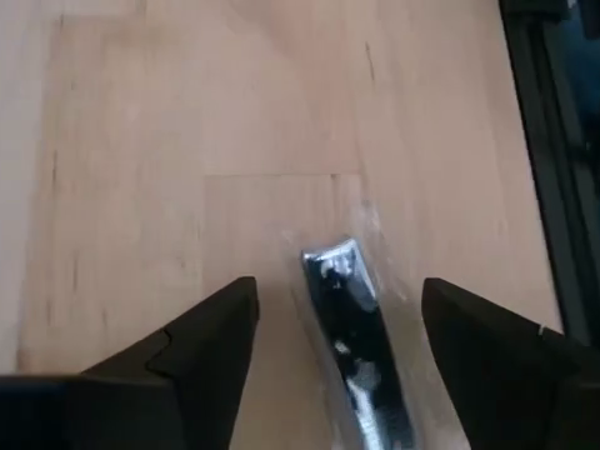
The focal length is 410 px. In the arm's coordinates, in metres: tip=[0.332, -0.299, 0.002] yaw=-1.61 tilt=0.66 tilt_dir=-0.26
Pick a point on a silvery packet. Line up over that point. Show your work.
Silvery packet: at (348, 336)
Where the gripper would land: (342, 299)
Offset right in the image ≈ -0.002 m
Offset up in the image ≈ -0.010 m
Image right, in the arm's axes = (cos(yaw), sin(yaw)) = (cos(-1.61), sin(-1.61)) = (-0.039, -0.999)
Image up, in the arm's axes = (-sin(yaw), cos(yaw)) = (0.999, -0.039)
Move = offset right × image right + offset up × image up = -0.002 × (-0.039, -0.999) + (-0.010) × (0.999, -0.039) = (-0.010, 0.002) m
Target = tip + move = (0.332, -0.299) + (-0.010, 0.002) = (0.322, -0.297) m
Length of the move = √((-0.010)² + 0.002²) = 0.010 m
Lined up already (within 0.02 m)? 0.010 < 0.02, so yes
